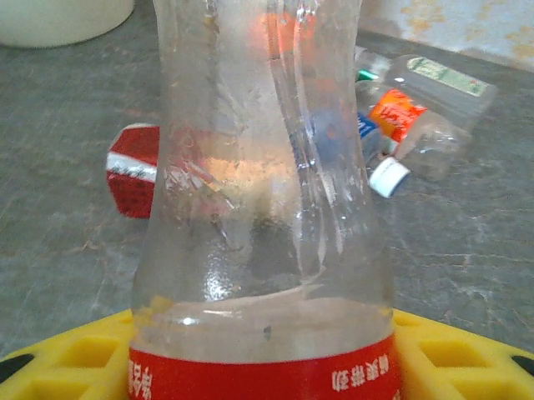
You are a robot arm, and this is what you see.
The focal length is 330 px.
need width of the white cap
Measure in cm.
About 3.0 cm
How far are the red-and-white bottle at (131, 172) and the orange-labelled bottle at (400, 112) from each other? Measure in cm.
About 23.7 cm
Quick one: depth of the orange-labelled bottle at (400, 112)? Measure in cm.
About 29.9 cm
